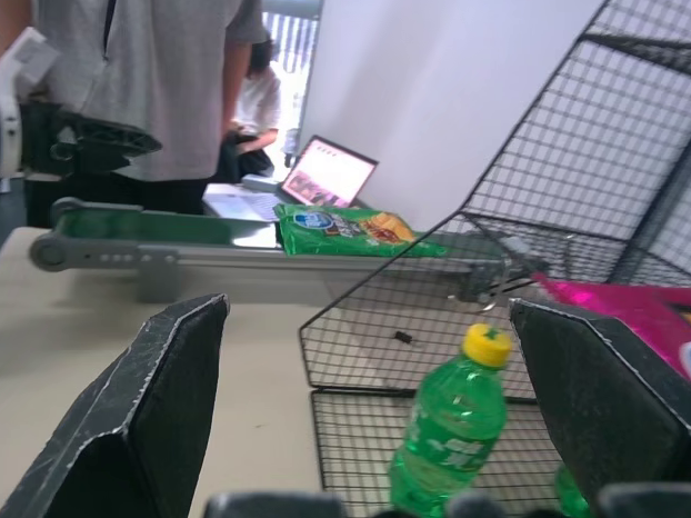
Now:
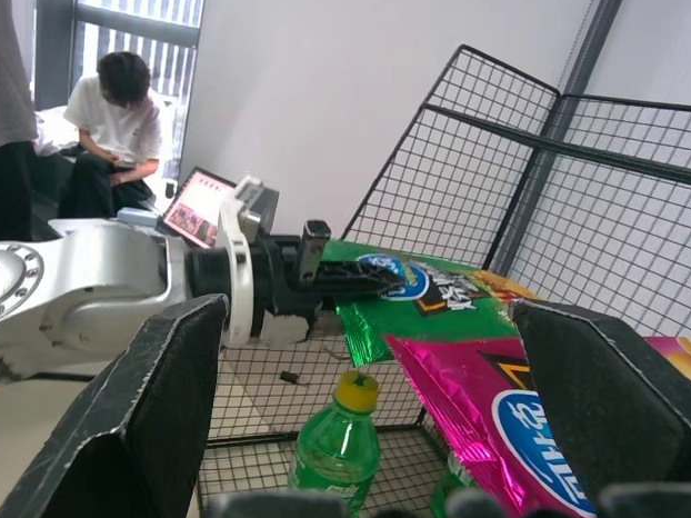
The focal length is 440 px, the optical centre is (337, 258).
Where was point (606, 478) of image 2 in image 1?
on the gripper
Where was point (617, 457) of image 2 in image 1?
on the gripper
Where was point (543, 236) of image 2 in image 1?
out of view
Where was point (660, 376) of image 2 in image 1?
on the gripper
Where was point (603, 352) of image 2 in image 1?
on the gripper
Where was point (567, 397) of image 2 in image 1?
on the gripper
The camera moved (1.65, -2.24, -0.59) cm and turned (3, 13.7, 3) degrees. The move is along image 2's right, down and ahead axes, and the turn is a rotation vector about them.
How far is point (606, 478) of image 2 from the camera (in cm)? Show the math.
In image 1: it moves with the camera, so can't triangulate
Depth ~ 7.0 cm
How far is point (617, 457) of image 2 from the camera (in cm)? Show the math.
In image 1: it moves with the camera, so can't triangulate
Depth ~ 6.8 cm
